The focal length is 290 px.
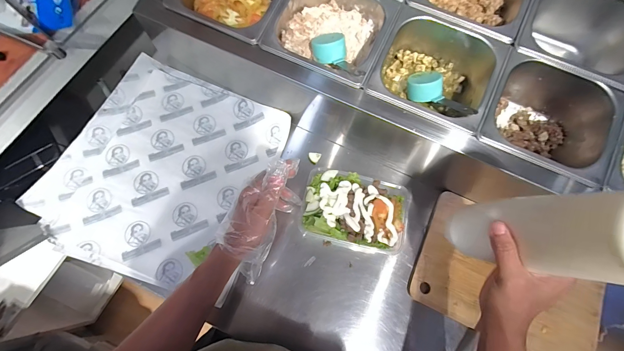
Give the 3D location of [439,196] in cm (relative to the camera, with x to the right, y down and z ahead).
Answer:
(23.4, 3.9, 52.8)

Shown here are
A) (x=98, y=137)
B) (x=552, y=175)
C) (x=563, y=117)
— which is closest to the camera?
(x=552, y=175)

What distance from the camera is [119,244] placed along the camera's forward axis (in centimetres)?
47.7

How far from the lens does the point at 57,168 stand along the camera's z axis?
1.661 feet

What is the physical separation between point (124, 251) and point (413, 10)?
0.606m

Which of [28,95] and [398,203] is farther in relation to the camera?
[28,95]

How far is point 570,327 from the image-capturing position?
17.79 inches

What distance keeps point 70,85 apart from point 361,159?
644mm

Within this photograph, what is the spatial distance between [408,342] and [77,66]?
849mm

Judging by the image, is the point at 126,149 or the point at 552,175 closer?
the point at 552,175

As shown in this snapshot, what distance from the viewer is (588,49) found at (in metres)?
0.499

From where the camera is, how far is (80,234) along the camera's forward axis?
479 millimetres

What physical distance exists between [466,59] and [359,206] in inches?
11.86

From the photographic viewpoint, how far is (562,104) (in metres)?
0.476

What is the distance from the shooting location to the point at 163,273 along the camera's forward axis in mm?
468

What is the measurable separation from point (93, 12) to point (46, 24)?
0.093 meters

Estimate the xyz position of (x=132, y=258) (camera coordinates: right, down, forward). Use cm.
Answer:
(-29.6, 13.7, 47.2)

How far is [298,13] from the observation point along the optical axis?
49.2cm

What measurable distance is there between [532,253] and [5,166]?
0.891m

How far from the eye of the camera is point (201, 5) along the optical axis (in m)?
0.489

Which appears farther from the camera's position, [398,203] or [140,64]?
[140,64]

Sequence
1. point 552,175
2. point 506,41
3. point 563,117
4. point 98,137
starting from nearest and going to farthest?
point 552,175
point 506,41
point 563,117
point 98,137

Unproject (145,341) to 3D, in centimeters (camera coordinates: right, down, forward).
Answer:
(-18.5, 18.4, 31.7)
